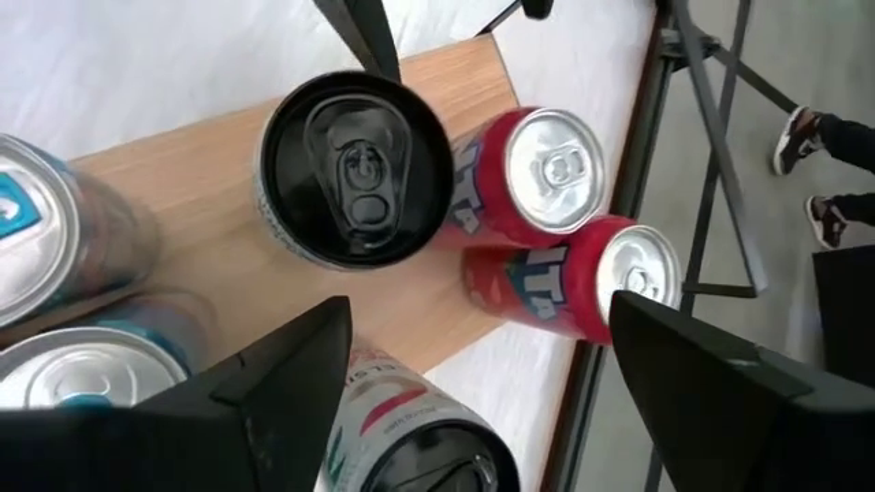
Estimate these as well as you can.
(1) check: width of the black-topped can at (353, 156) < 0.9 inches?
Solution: No.
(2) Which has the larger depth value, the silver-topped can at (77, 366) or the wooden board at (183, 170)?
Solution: The wooden board.
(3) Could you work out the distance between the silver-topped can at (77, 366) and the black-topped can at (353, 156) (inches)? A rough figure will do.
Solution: 4 inches.
